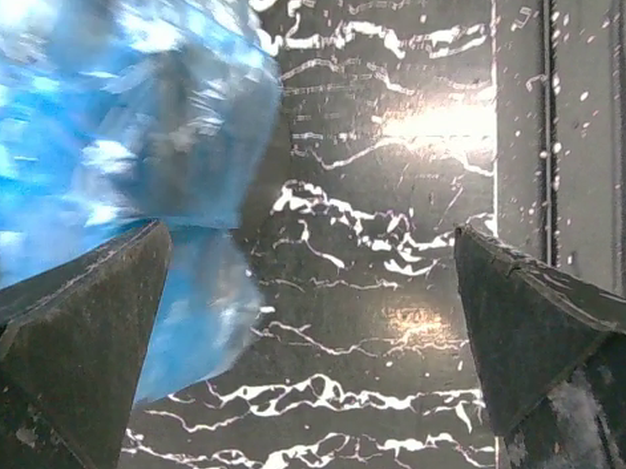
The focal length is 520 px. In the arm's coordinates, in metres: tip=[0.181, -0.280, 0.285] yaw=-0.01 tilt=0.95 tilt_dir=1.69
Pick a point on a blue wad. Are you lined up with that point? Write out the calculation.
Blue wad: pixel (83, 84)
Where the gripper would land if it went straight down: (371, 217)
Error right in the image: about -0.064 m
Error up in the image: about 0.043 m
Image right, in the arm's axes = (cos(yaw), sin(yaw)) = (cos(-0.01), sin(-0.01)) = (1.000, -0.010)
Image up, in the arm's axes = (-sin(yaw), cos(yaw)) = (0.010, 1.000)
Move = error right * image right + error up * image up = -0.064 * (1.000, -0.010) + 0.043 * (0.010, 1.000) = (-0.064, 0.044) m
Target = tip + move = (0.181, -0.280) + (-0.064, 0.044) = (0.117, -0.236) m
Distance to move = sqrt((-0.064)^2 + 0.044^2) = 0.078 m
Lined up (within 0.02 m)? 0.078 >= 0.02, so no
